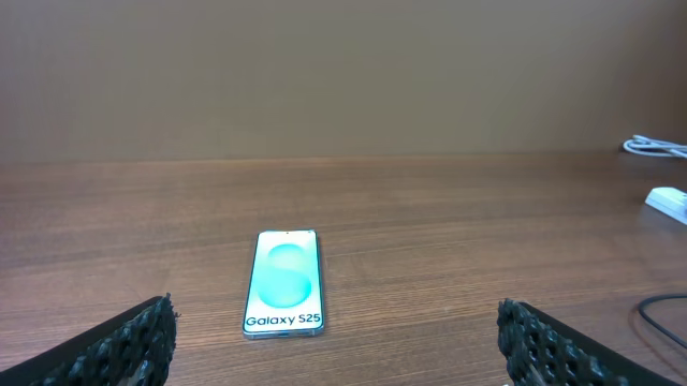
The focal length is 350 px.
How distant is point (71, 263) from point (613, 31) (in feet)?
2.990

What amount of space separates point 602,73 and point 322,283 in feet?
2.316

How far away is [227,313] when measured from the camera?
1.020 ft

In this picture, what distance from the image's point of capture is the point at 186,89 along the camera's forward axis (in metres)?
0.532

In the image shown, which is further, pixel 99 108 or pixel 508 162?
pixel 508 162

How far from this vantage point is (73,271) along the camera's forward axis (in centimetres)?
34.3

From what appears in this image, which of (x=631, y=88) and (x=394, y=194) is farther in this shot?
(x=631, y=88)

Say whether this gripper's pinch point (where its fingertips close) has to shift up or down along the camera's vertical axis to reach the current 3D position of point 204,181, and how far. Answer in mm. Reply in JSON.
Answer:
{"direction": "up", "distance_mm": 52}

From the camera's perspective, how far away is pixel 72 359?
0.061 metres

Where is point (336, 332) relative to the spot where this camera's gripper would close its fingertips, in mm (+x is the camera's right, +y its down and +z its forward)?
(-5, 86, 204)

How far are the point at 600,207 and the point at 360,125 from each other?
0.404m

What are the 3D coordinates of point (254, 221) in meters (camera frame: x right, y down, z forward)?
(-0.113, 0.035, 0.441)

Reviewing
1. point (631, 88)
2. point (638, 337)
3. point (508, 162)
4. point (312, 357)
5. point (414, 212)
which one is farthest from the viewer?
point (631, 88)

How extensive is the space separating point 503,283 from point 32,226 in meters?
0.538

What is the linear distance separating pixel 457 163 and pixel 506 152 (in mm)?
142

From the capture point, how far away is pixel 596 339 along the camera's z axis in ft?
1.020

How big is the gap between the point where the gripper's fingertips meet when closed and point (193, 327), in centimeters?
25.0

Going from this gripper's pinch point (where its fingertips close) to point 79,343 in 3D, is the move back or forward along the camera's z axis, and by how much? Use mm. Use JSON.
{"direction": "back", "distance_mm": 30}

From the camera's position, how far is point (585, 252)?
1.398 feet

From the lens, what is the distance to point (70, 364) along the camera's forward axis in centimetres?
6.0

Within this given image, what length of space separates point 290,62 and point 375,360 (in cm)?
44.6

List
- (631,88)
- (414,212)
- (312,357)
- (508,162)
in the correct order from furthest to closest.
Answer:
(631,88) → (508,162) → (414,212) → (312,357)

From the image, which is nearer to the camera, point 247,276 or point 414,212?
point 247,276

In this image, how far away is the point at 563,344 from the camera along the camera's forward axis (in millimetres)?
72

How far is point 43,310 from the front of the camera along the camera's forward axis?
0.986 ft

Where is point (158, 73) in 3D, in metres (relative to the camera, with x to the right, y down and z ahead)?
(-0.276, -0.180, 0.513)

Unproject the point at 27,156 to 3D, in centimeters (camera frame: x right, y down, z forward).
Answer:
(-48.8, -5.9, 53.0)
